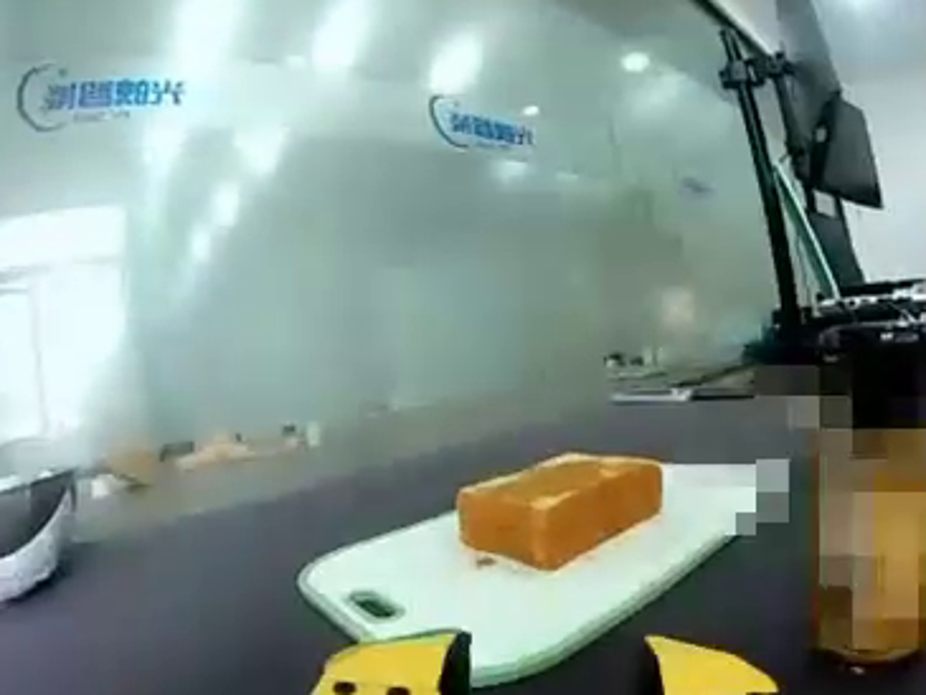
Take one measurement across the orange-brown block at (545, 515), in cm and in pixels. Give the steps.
True size ≈ 12.9 cm
Endpoints: (463, 544), (662, 476)
Size in pixels = √((662 − 463)² + (544 − 476)²) = 210 px
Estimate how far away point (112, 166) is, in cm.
44.9
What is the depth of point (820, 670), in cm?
14.3
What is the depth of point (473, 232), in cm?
86.4
